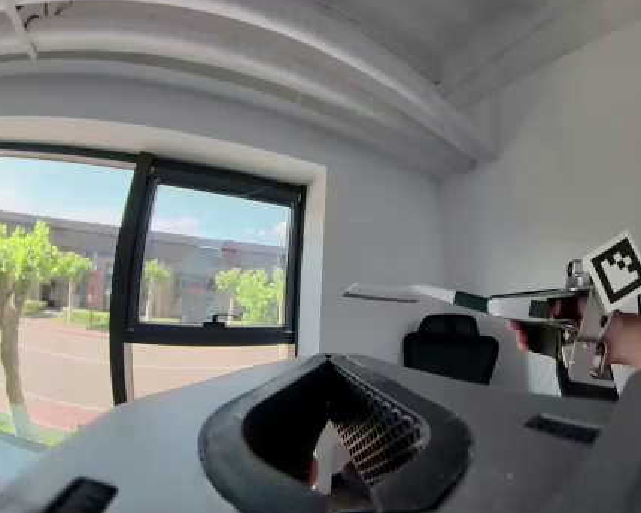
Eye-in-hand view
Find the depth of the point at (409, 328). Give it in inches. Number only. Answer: 52.8
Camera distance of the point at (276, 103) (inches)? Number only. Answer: 38.7
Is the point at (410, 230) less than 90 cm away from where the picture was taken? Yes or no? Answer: No
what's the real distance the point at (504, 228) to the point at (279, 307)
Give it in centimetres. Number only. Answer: 149.3
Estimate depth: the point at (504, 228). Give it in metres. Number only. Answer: 1.181
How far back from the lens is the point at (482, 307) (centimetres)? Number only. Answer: 26.6
